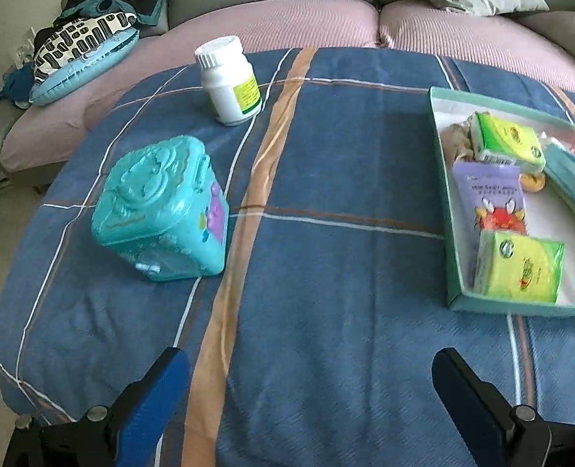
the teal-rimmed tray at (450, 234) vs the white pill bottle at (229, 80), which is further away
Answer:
The white pill bottle, I'd say.
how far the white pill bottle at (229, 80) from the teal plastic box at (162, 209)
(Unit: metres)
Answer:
Just about 0.192 m.
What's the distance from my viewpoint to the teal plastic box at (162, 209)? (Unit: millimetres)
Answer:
Maybe 156 mm.
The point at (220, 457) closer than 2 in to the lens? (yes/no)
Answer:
No
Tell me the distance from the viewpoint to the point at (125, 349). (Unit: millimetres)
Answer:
It's 193 mm away.
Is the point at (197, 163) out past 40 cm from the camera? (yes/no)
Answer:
No
